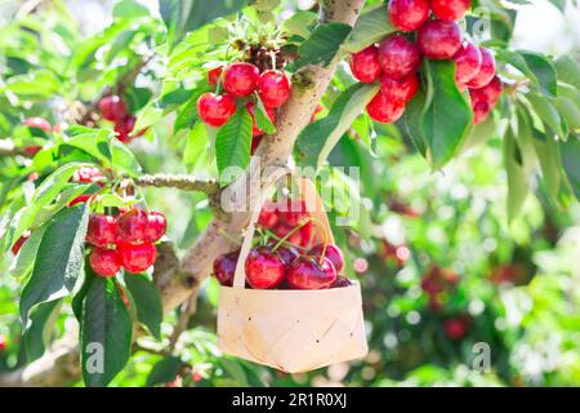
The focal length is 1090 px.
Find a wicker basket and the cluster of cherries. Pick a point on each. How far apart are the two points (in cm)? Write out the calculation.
Wicker basket: pixel (290, 316), depth ~ 56.3 cm
Cluster of cherries: pixel (286, 254), depth ~ 59.5 cm
Difference in the image plane ~ 3.1 cm
Depth difference = 59.5 - 56.3 = 3.2 cm
Total distance = sqrt(difference in the image plane**2 + depth difference**2) = sqrt(3.1**2 + 3.2**2) = 4.5 cm
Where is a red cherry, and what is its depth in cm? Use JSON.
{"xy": [311, 272], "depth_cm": 57.3}
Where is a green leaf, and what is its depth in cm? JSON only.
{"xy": [57, 260], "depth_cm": 55.8}
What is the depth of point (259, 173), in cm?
60.9
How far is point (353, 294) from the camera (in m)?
0.587
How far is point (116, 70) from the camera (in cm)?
77.4
